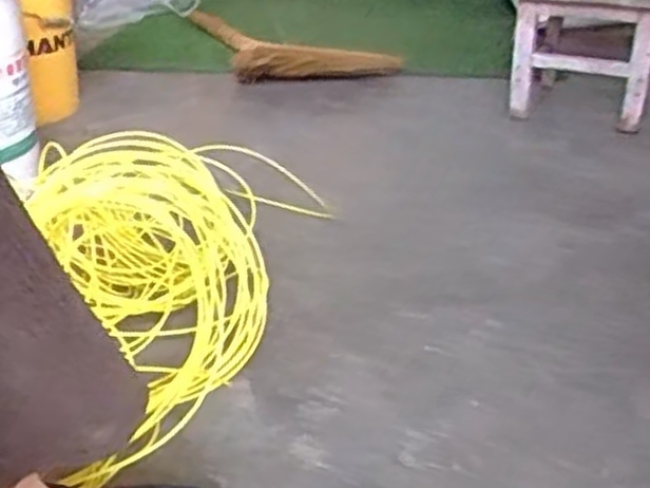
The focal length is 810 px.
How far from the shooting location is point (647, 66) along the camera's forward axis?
1.50 meters

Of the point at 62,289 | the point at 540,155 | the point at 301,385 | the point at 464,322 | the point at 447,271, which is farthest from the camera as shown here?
the point at 540,155

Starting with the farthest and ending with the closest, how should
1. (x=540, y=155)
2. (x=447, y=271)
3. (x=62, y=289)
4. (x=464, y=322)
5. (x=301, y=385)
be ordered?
(x=540, y=155), (x=447, y=271), (x=464, y=322), (x=301, y=385), (x=62, y=289)

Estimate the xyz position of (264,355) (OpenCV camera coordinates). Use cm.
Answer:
(-6.5, 11.9, 86.9)

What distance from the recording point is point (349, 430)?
766 mm

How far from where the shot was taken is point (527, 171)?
1.39 metres

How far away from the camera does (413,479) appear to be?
71.2 centimetres

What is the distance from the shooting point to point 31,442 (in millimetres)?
454

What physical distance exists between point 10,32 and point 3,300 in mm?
863

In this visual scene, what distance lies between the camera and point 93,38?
2.32 meters

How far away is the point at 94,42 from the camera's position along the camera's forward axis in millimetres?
2323

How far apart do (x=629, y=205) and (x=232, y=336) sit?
73.3 cm

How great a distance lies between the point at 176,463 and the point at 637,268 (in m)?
0.68

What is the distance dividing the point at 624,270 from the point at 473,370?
338 millimetres

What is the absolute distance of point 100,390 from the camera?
466mm

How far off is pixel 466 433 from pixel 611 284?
1.231 feet

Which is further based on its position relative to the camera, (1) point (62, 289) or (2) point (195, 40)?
(2) point (195, 40)

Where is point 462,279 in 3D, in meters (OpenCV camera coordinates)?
(0.179, 0.046, 1.048)

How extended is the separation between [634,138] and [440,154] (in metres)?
0.39

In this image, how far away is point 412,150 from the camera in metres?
1.51

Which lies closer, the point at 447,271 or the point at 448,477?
the point at 448,477

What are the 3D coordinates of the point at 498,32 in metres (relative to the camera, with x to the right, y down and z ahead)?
(0.530, -0.645, 2.453)

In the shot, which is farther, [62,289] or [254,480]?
[254,480]
